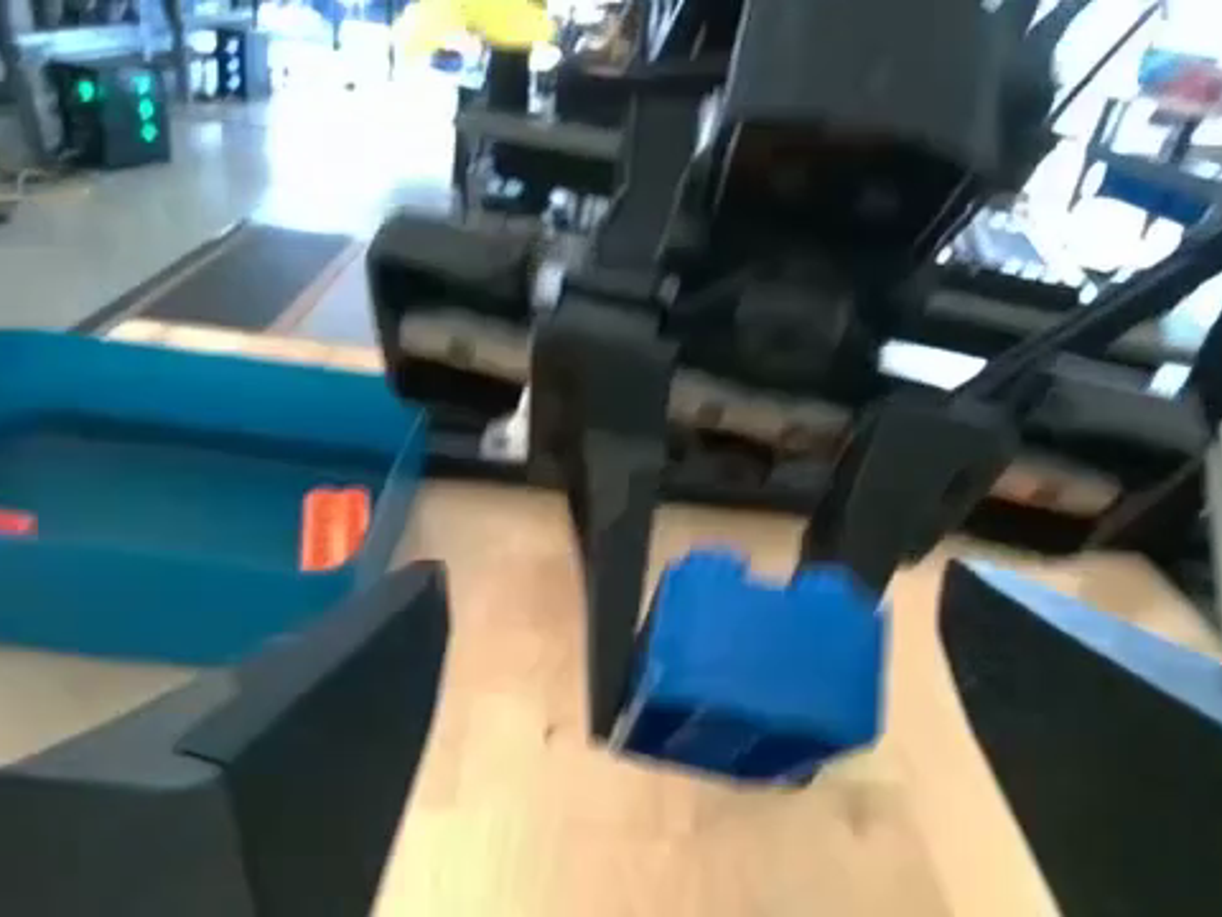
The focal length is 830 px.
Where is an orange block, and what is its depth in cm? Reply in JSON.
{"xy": [334, 505], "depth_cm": 42.6}
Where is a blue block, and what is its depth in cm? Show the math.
Pixel: (757, 683)
Endpoints: (639, 650), (882, 689)
Apparent size = sqrt((882 - 639)^2 + (689 - 650)^2) = 246 px
Real size ≈ 3.4 cm
Distance = focal length * real size / apparent size = 830 * 3.4 / 246 = 11.5 cm
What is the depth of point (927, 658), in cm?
42.5
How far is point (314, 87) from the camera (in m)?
5.154
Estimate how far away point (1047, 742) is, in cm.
8.3
